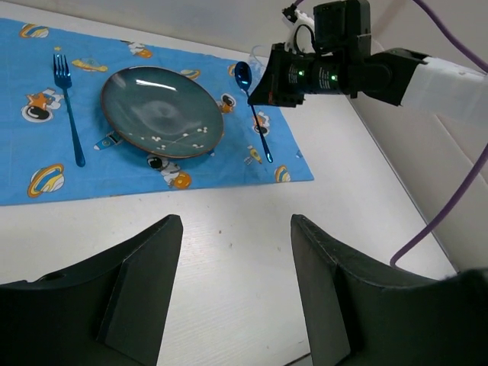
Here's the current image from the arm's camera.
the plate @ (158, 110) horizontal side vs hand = left
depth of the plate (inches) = 21
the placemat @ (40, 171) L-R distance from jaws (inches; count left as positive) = 11
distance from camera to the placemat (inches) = 16
